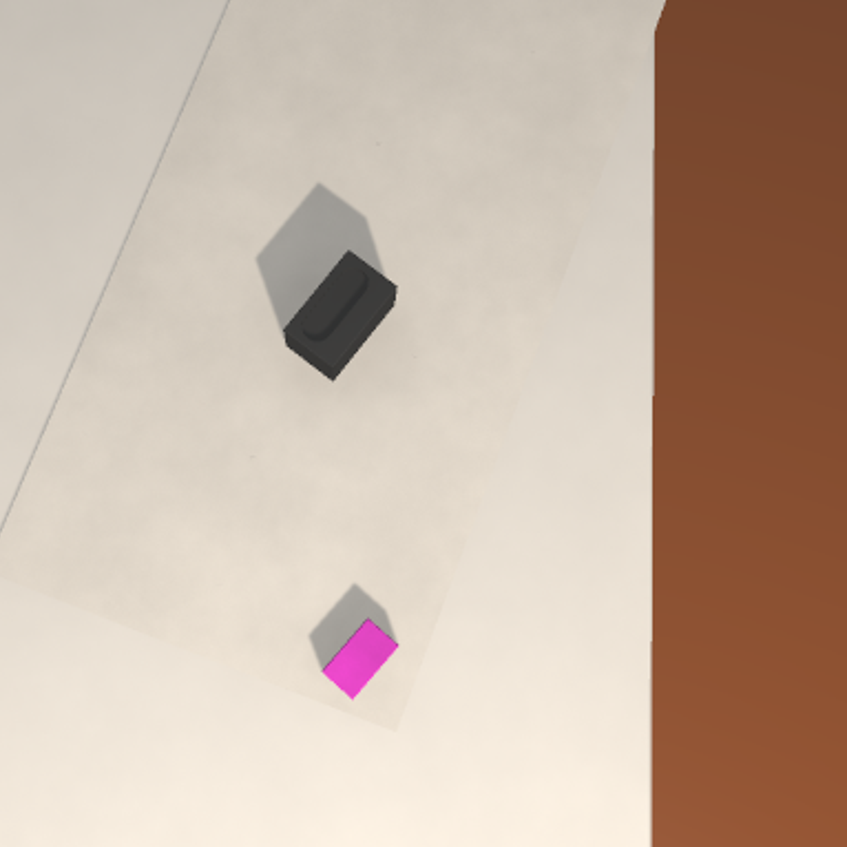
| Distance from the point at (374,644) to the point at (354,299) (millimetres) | 224 mm |
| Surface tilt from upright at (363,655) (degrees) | 90 degrees |
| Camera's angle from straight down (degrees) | 13 degrees |
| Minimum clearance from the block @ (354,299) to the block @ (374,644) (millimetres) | 161 mm |
